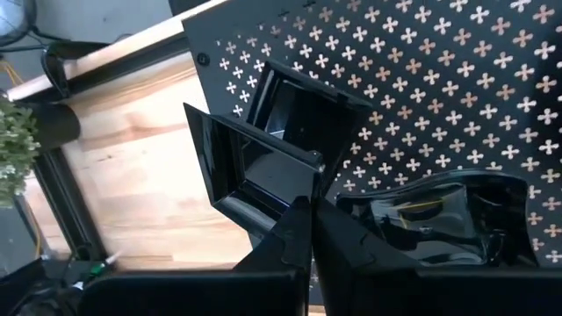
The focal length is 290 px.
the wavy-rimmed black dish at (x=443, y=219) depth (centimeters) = 16
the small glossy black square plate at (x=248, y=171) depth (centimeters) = 14
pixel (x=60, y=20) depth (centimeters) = 152
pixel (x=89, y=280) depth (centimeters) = 55
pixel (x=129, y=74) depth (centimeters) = 41
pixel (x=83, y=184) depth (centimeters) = 53
